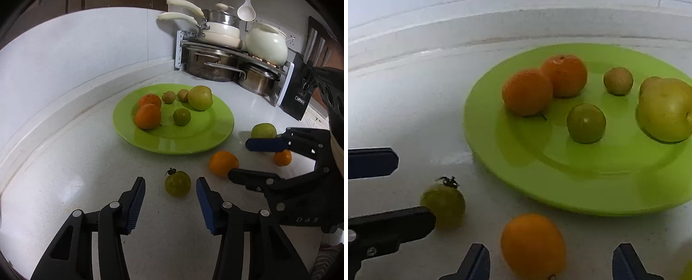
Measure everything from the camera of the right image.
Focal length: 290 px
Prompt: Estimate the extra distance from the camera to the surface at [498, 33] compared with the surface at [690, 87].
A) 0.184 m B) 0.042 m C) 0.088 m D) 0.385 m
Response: A

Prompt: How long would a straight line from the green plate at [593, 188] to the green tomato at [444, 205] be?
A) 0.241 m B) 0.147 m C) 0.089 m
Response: C

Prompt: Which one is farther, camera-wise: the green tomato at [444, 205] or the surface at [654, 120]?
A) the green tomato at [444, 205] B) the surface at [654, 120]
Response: B

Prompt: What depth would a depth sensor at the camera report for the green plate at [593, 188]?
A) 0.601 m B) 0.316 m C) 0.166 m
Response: C

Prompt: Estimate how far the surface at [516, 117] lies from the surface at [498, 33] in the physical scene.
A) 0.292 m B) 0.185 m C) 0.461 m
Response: B

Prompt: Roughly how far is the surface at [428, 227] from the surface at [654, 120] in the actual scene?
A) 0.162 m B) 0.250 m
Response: A

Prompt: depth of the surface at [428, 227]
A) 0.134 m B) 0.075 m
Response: A

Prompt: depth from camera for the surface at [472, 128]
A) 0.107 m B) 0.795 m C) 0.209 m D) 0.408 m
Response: C

